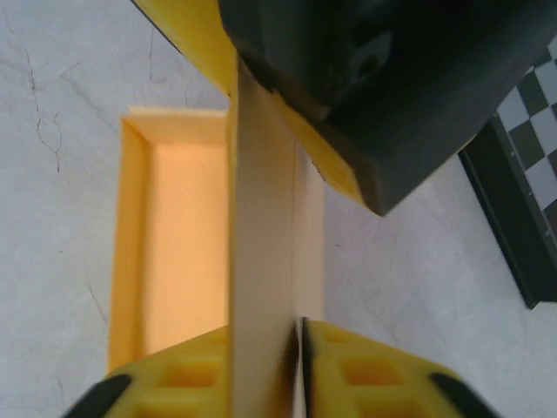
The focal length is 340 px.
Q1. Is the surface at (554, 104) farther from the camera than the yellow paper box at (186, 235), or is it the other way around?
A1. surface at (554, 104)

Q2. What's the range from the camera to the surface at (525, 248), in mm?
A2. 324

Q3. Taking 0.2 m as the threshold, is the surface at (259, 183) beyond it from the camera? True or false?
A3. False.

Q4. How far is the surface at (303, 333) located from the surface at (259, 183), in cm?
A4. 3.8

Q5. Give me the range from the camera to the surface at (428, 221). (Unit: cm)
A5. 30.8

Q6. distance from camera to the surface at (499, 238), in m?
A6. 0.336

